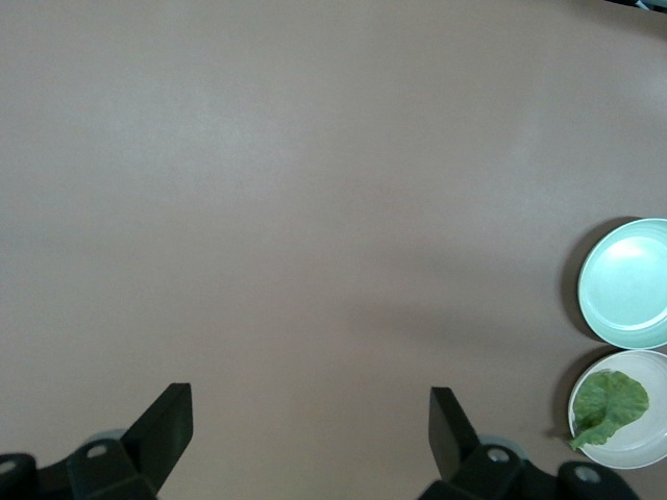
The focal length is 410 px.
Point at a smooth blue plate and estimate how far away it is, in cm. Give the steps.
Position in the image: (623, 271)
Opposite edges: (622, 226), (622, 347)
Size in the image = 347 - 226 = 121 px
Physical size ≈ 18.4 cm
Distance = focal length · physical size / size in the image = 410 · 18.4 / 121 = 62.3 cm
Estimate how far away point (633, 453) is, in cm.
64.6
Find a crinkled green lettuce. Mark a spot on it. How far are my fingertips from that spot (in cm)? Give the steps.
Where the fingertips would meet: pixel (311, 407), depth ≈ 16.4 cm
Crinkled green lettuce: pixel (610, 400), depth ≈ 63.0 cm
Ahead = object depth - fingertip depth = 63.0 - 16.4 = 46.6 cm
Right of the fingertips ≈ 44.1 cm
Down from the fingertips ≈ 16.8 cm
Total distance = √(ahead² + right² + down²) = √(46.6² + 44.1² + 16.8²) = 66.3 cm
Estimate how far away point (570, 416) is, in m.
0.625
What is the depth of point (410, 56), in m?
0.563
